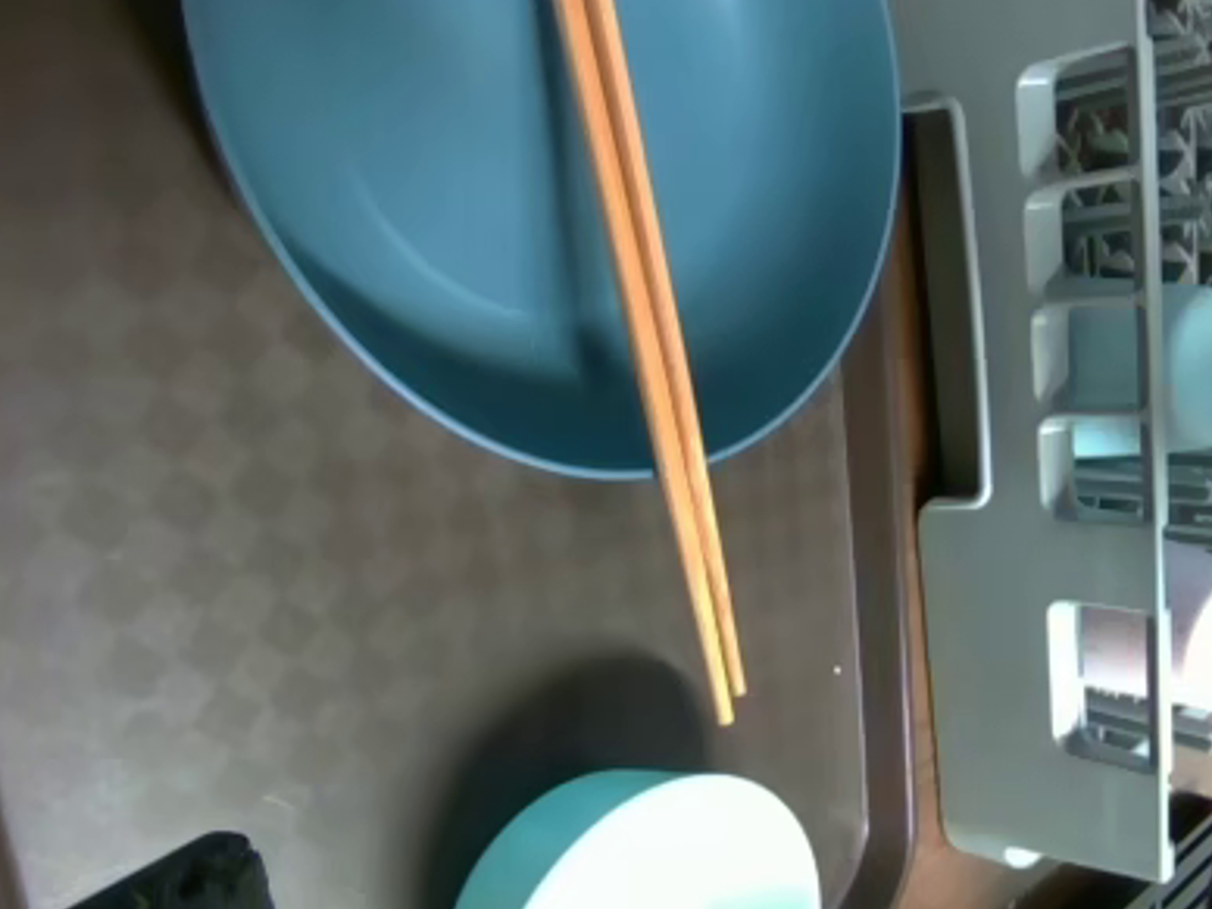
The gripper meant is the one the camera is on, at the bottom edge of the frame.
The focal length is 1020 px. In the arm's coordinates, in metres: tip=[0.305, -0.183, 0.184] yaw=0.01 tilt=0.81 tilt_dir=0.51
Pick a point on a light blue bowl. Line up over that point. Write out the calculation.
Light blue bowl: at (376, 64)
Where the gripper would land: (176, 603)
Error right in the picture ~ 0.050 m
Error up in the picture ~ 0.131 m
Picture right, in the arm's axes = (cos(yaw), sin(yaw)) = (cos(0.01), sin(0.01)) = (1.000, 0.010)
Picture up, in the arm's axes = (-sin(yaw), cos(yaw)) = (-0.010, 1.000)
Move = error right * picture right + error up * picture up = 0.050 * (1.000, 0.010) + 0.131 * (-0.010, 1.000) = (0.049, 0.132) m
Goal = tip + move = (0.305, -0.183) + (0.049, 0.132) = (0.354, -0.051) m
Length of the move = sqrt(0.049**2 + 0.132**2) = 0.141 m
Lined up already (within 0.02 m)? 0.141 >= 0.02, so no
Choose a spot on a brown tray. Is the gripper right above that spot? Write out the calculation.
Brown tray: at (238, 613)
Where the gripper would land: (176, 603)
Error right in the picture ~ 0.014 m
Error up in the picture ~ -0.004 m
Picture right, in the arm's axes = (cos(yaw), sin(yaw)) = (cos(0.01), sin(0.01)) = (1.000, 0.010)
Picture up, in the arm's axes = (-sin(yaw), cos(yaw)) = (-0.010, 1.000)
Move = error right * picture right + error up * picture up = 0.014 * (1.000, 0.010) + (-0.004) * (-0.010, 1.000) = (0.014, -0.004) m
Goal = tip + move = (0.305, -0.183) + (0.014, -0.004) = (0.319, -0.187) m
Length of the move = sqrt(0.014**2 + (-0.004)**2) = 0.015 m
Lined up (within 0.02 m)? 0.015 < 0.02, so yes
